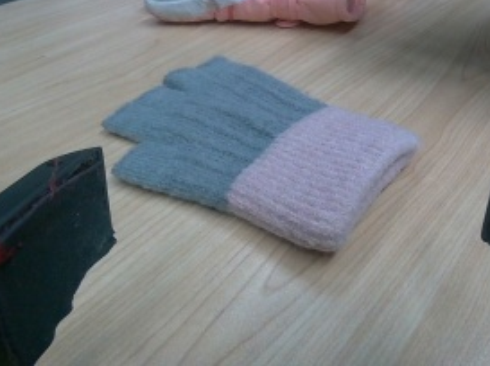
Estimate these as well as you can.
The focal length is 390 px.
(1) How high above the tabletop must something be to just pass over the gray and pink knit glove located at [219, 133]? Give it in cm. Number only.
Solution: 2.0
